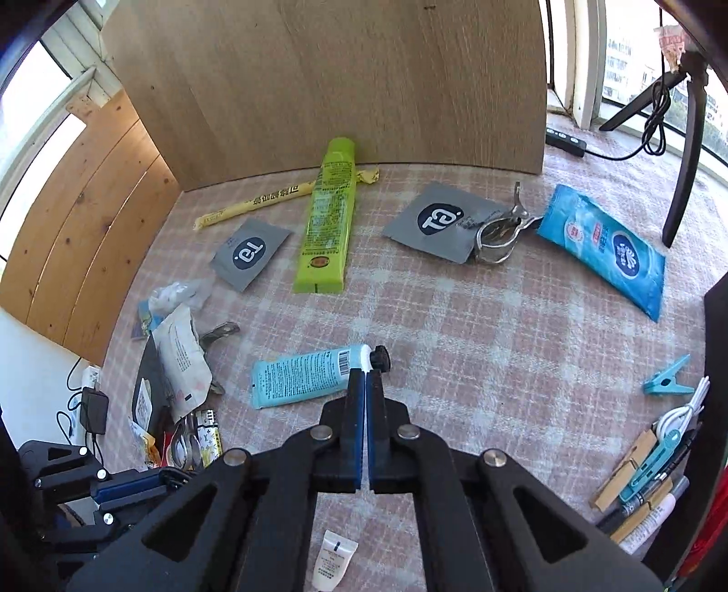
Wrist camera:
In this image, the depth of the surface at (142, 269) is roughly 36.3 cm.
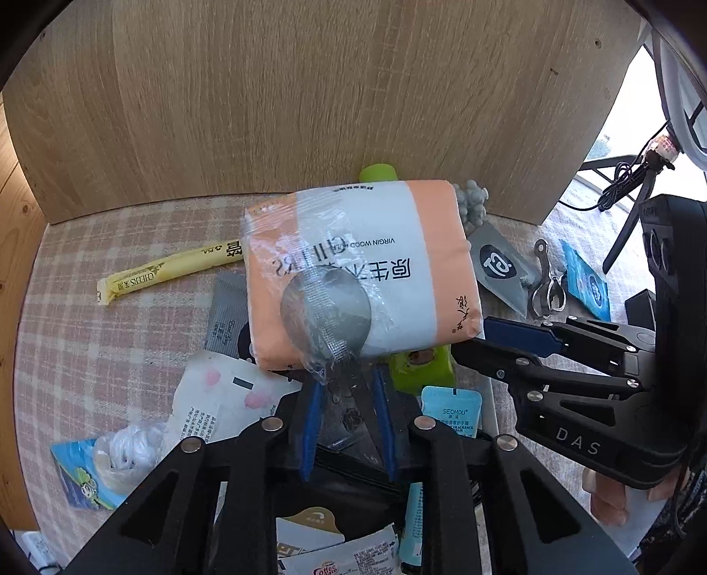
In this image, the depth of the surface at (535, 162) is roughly 16.4 cm.
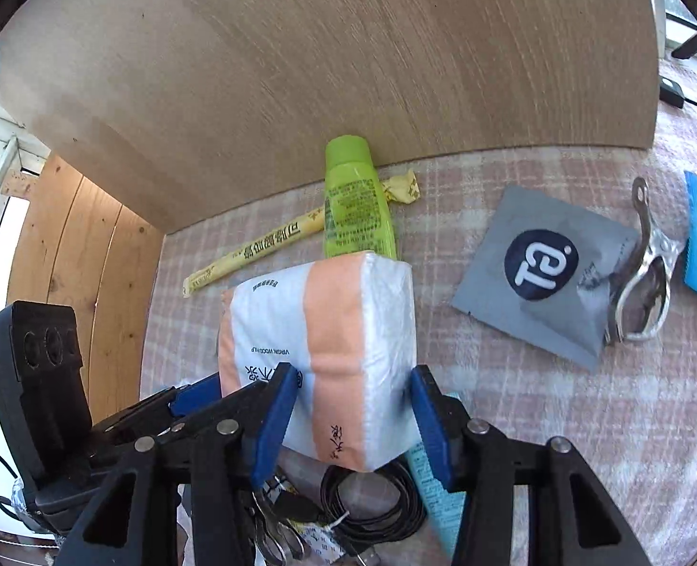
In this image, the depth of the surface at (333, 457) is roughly 10.4 cm.
